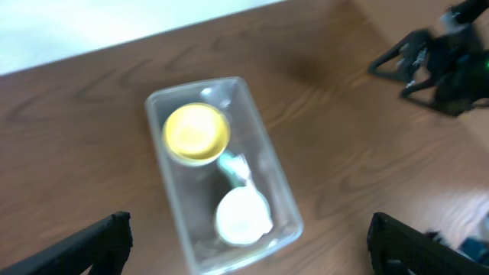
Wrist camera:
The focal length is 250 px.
Compared with the fingertips, the yellow bowl near (197, 131) sits off to the side by 0.10 m to the left.
The horizontal offset in the image from the tool tip to the container near (276, 175) is 0.06 m to the right.
Right now, the white cup near (241, 216) is 0.28 m from the gripper tips.
The yellow bowl near (197, 131) lies ahead of the gripper tips, along the gripper axis, by 0.37 m.
The forward distance from the fingertips along the gripper's pointing direction to the container near (276, 175) is 0.32 m.
